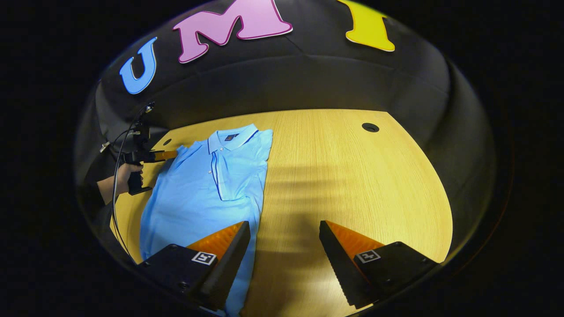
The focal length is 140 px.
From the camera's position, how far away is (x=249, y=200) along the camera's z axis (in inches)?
9.13

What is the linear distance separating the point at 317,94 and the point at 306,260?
1.625 ft

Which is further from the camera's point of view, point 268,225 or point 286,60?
point 286,60

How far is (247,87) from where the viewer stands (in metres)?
0.397

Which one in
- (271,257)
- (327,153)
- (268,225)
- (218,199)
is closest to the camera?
(271,257)

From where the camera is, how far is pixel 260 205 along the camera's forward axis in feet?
0.731

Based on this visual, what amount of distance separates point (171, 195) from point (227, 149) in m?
0.208

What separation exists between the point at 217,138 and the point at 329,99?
40.3cm

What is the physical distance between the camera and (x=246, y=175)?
0.937 feet

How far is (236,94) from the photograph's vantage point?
1.400 feet

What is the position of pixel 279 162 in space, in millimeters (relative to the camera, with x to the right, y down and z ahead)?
(-7, 1, 298)

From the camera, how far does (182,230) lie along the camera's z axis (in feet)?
0.627

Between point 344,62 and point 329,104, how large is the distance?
0.188m

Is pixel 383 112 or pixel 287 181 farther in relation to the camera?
pixel 383 112

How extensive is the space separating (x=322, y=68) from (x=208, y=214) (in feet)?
1.642

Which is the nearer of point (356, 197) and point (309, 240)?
point (309, 240)

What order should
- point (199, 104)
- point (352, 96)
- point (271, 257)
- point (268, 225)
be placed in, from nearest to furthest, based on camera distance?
point (271, 257)
point (268, 225)
point (352, 96)
point (199, 104)

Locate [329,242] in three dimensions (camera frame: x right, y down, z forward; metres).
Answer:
(0.042, 0.082, 0.103)

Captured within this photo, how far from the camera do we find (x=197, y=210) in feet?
0.742

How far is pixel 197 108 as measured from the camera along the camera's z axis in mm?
480

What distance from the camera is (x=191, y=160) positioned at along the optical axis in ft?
1.184

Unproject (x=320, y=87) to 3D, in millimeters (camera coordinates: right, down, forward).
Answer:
(122, -272, 383)

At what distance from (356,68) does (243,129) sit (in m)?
0.424
